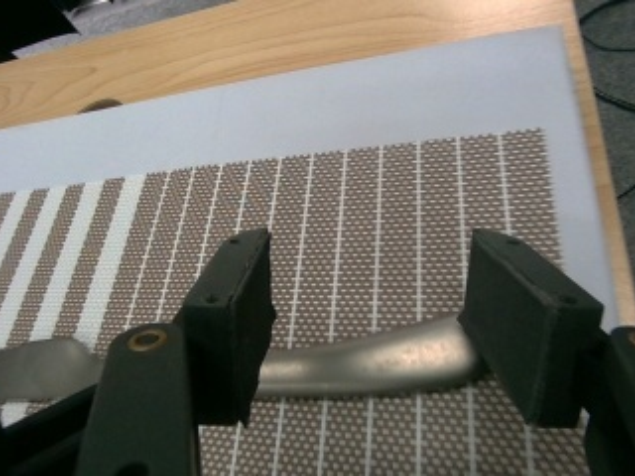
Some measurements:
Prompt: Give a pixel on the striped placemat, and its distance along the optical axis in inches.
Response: column 389, row 199, 5.6 inches

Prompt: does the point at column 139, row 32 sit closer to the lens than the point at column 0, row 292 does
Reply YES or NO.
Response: NO

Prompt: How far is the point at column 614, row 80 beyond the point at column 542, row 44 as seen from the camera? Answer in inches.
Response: 29.2 inches

